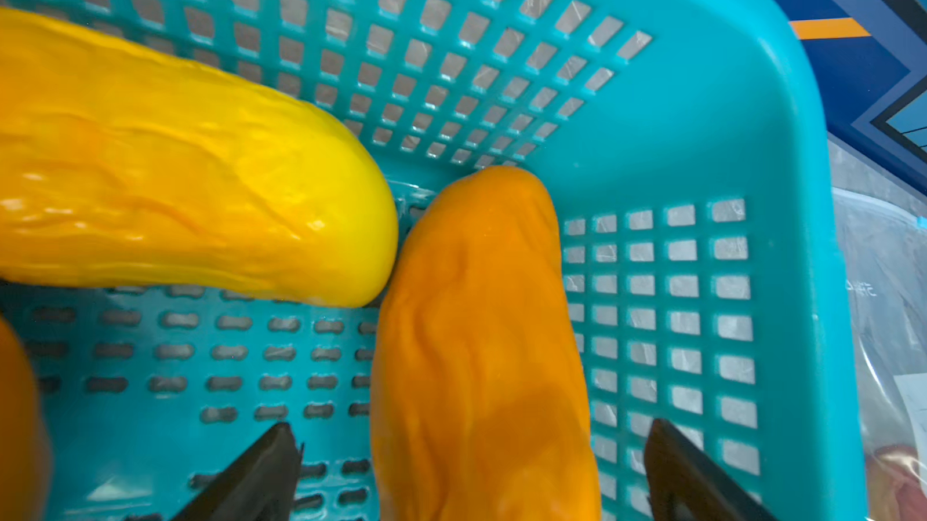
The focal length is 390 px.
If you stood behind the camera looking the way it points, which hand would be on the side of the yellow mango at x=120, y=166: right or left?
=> Left
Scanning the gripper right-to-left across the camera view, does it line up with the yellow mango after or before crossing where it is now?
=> After
